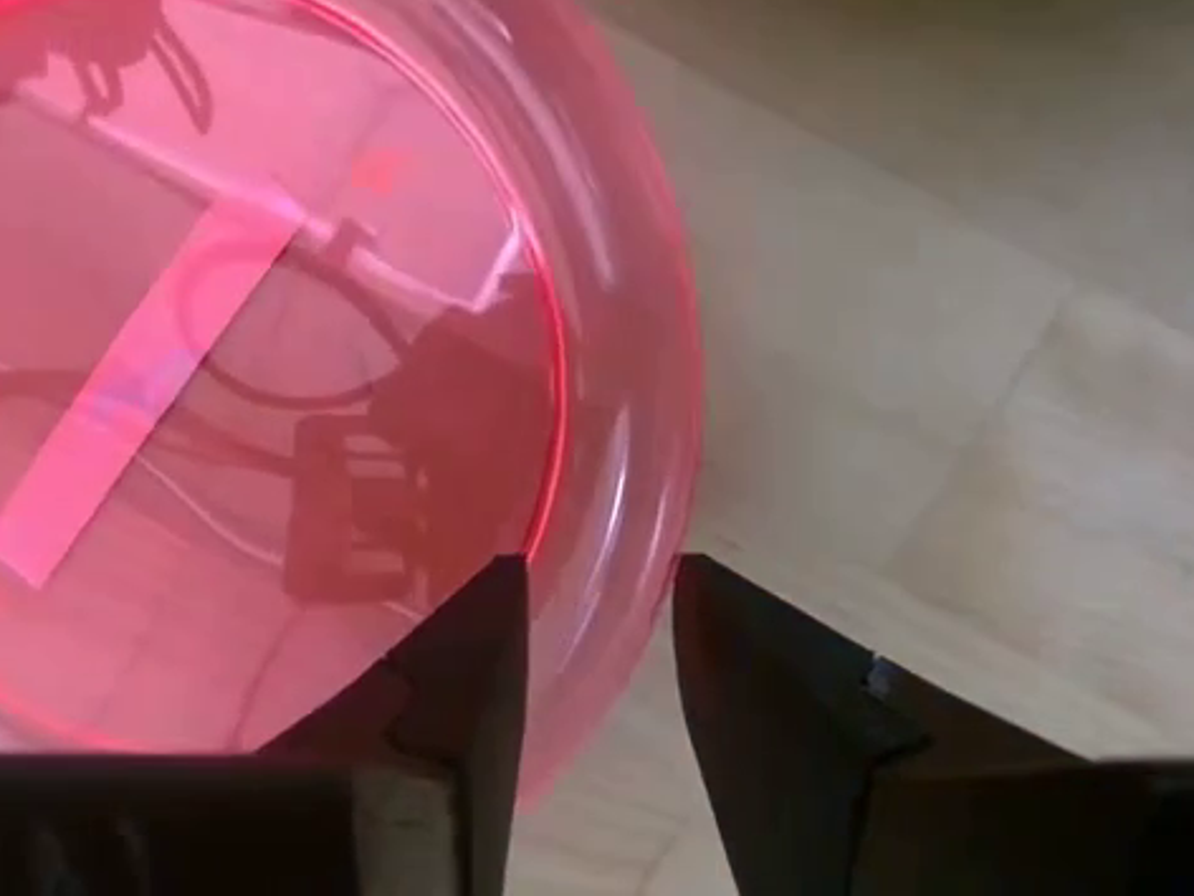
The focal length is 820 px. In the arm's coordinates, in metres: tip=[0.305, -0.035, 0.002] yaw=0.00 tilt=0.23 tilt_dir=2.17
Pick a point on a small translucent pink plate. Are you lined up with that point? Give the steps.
Small translucent pink plate: pixel (163, 365)
Going straight down, the gripper lands at: (598, 570)
Gap right in the image ≈ -0.063 m
Gap up in the image ≈ 0.027 m
Image right, in the arm's axes = (cos(yaw), sin(yaw)) = (cos(0.00), sin(0.00)) = (1.000, 0.000)
Image up, in the arm's axes = (-sin(yaw), cos(yaw)) = (0.000, 1.000)
Move = gap right × image right + gap up × image up = -0.063 × (1.000, 0.000) + 0.027 × (0.000, 1.000) = (-0.063, 0.027) m
Target = tip + move = (0.305, -0.035) + (-0.063, 0.027) = (0.242, -0.008) m
Distance to move = √((-0.063)² + 0.027²) = 0.069 m
Lined up (within 0.02 m)? 0.069 ≥ 0.02, so no
